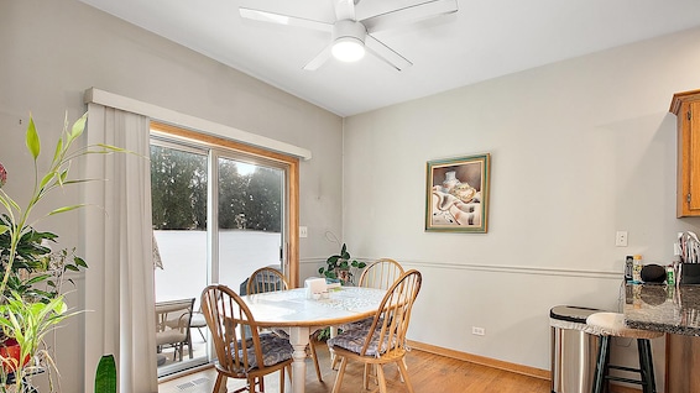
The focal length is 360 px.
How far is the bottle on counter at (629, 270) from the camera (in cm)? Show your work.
Edge pixels: (628, 255), (628, 282)
True span ≈ 20.0 cm
Span in pixels = 282 - 255 = 27 px
Depth = focal length · true span / span in pixels = 360 · 20.0 / 27 = 266.7 cm
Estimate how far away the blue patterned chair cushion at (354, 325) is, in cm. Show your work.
Edge pixels: (338, 332), (373, 321)
True span ≈ 26.7 cm
Span in pixels = √((373 - 338)² + (332 - 321)²) = 37 px
Depth = focal length · true span / span in pixels = 360 · 26.7 / 37 = 259.8 cm
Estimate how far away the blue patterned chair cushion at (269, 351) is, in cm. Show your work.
Edge pixels: (238, 359), (290, 344)
True span ≈ 32.8 cm
Span in pixels = √((290 - 238)² + (359 - 344)²) = 54 px
Depth = focal length · true span / span in pixels = 360 · 32.8 / 54 = 218.7 cm
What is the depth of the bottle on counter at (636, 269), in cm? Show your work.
Edge pixels: (637, 254), (636, 283)
True span ≈ 21.1 cm
Span in pixels = √((637 - 636)² + (283 - 254)²) = 29 px
Depth = focal length · true span / span in pixels = 360 · 21.1 / 29 = 261.9 cm
